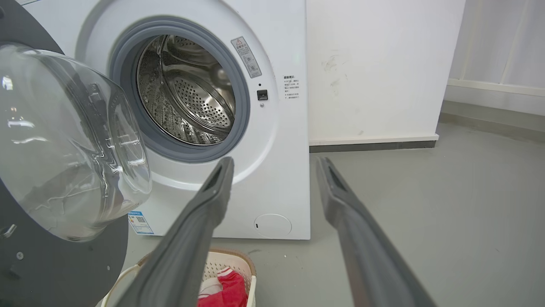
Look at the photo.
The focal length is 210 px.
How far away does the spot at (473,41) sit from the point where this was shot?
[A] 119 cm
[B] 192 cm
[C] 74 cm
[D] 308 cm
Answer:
[A]
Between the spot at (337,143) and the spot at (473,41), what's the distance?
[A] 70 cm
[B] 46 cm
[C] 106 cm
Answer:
[C]
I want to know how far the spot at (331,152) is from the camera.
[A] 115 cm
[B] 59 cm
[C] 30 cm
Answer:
[A]
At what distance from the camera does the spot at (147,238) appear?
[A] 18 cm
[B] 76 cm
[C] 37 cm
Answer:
[B]
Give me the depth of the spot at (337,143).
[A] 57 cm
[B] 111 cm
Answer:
[B]
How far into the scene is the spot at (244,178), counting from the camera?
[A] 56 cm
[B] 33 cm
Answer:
[A]
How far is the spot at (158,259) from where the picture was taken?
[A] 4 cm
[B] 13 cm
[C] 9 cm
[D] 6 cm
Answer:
[D]
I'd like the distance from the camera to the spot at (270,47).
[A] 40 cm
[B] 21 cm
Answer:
[A]
